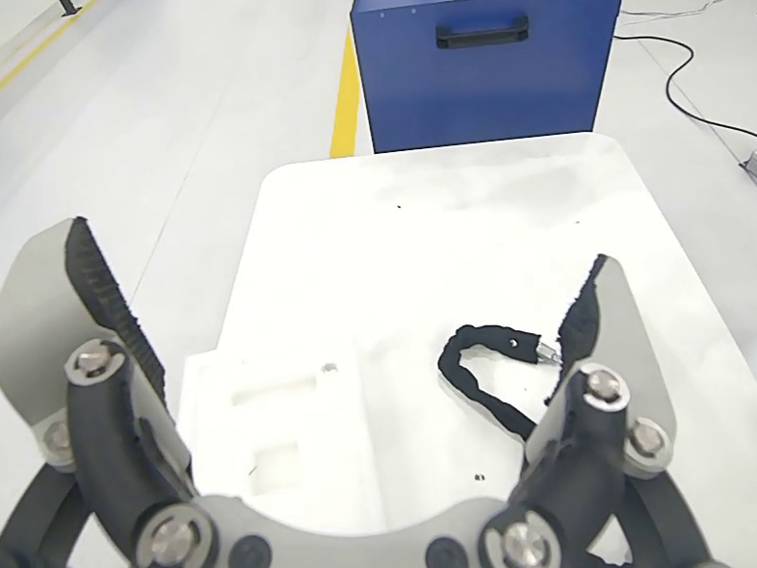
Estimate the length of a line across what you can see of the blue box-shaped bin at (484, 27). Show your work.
True size ≈ 40.2 cm
Edges: (354, 39), (619, 11)
Size in pixels = √((619 - 354)² + (39 - 11)²) = 266 px
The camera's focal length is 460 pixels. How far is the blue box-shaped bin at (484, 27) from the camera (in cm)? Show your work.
Depth = focal length × true size / size in pixels = 460 × 40.2 / 266 = 69.5 cm
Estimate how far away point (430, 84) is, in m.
0.784
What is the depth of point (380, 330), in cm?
57.2
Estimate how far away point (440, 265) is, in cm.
62.5
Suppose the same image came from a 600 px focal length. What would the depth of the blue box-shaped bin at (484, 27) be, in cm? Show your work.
Depth = focal length × true size / size in pixels = 600 × 40.2 / 266 = 90.7 cm
